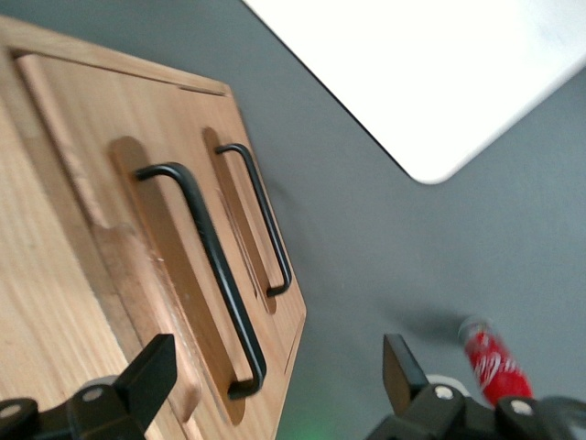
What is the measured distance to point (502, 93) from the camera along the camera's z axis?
0.412 metres

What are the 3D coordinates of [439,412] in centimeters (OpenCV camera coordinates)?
(3.5, 4.8, 8.7)

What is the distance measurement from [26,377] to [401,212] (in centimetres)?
41.4

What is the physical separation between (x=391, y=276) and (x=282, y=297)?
165 millimetres

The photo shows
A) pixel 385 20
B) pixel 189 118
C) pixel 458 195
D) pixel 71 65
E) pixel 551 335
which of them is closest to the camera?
pixel 71 65

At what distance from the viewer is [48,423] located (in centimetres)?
9.6

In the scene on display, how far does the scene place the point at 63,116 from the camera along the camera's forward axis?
17.4cm

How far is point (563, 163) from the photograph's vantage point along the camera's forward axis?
0.423 m

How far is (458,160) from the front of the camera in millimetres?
441

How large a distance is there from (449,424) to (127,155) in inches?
8.29

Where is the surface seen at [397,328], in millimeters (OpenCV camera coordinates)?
(149, 160, 520)

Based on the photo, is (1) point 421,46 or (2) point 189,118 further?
(1) point 421,46

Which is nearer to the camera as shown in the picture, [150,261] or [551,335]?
[150,261]

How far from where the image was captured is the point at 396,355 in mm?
118

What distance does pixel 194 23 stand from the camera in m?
0.448

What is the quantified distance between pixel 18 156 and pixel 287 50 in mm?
358

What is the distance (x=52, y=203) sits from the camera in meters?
0.158

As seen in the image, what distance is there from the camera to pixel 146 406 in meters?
0.117

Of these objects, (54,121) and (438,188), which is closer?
(54,121)

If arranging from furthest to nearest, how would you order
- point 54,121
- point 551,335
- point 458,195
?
point 551,335 > point 458,195 > point 54,121

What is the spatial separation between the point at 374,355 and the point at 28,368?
462mm

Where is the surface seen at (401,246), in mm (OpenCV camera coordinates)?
(143, 35, 485)

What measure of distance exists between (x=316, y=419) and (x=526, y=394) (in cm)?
33.3
